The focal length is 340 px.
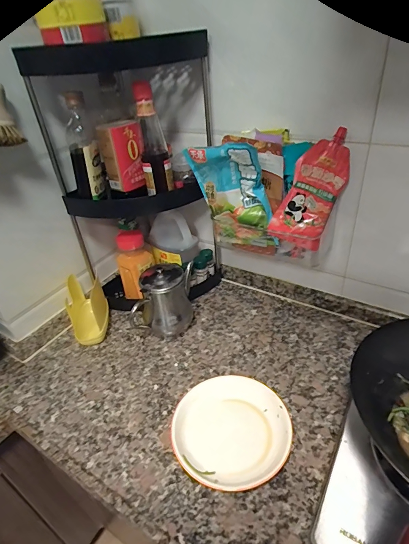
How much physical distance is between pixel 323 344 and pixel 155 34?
76.8 centimetres

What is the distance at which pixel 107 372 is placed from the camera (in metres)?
0.76

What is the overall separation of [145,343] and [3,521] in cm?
53.3

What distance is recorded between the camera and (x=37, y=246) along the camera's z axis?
0.89 m

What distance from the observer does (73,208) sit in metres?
0.79

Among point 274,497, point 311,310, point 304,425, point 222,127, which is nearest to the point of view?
point 274,497

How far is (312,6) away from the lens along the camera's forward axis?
2.032 feet

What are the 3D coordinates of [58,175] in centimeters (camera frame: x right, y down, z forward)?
(-32.5, -21.6, 75.0)

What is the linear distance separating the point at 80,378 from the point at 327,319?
0.60 m

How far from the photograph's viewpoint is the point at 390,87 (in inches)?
22.58

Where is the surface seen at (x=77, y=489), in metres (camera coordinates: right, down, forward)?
(-0.395, 0.679, 1.050)

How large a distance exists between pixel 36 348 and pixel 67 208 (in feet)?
1.13

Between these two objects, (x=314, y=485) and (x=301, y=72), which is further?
(x=301, y=72)

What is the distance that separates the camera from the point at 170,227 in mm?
891

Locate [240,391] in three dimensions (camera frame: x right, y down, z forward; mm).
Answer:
(69, 234, 657)

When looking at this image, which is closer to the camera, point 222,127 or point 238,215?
point 238,215

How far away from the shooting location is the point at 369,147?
24.83 inches

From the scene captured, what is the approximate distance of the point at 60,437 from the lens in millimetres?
632

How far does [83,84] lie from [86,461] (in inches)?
28.55

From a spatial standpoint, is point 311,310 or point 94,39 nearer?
point 94,39

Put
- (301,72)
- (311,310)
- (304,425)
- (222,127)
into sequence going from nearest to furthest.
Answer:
(304,425) → (301,72) → (222,127) → (311,310)

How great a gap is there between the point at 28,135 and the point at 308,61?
0.57 metres

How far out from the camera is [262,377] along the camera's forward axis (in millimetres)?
704
